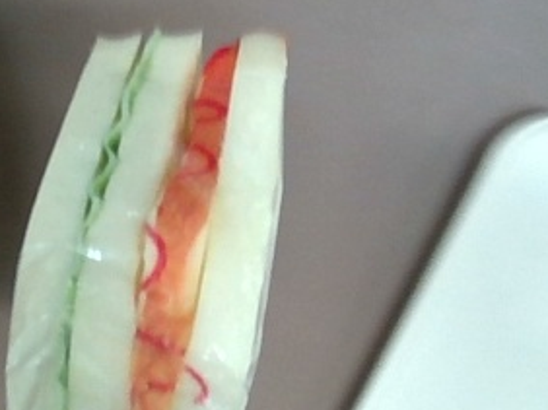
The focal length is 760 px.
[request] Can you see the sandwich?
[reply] yep
